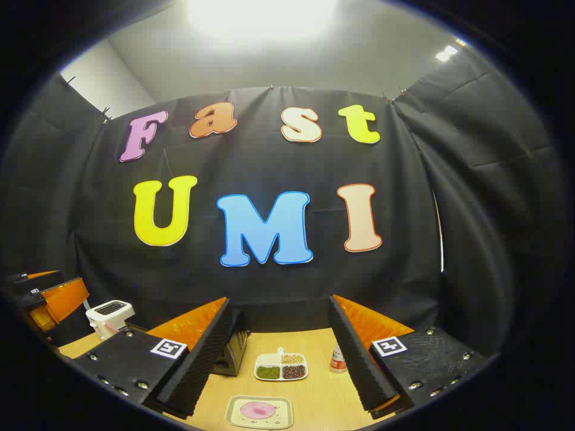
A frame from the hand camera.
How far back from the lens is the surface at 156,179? 67 cm.
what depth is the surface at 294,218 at 71 cm.
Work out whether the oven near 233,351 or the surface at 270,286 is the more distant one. The surface at 270,286.
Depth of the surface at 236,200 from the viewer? 70 cm.
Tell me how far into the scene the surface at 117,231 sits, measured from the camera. 61 cm.
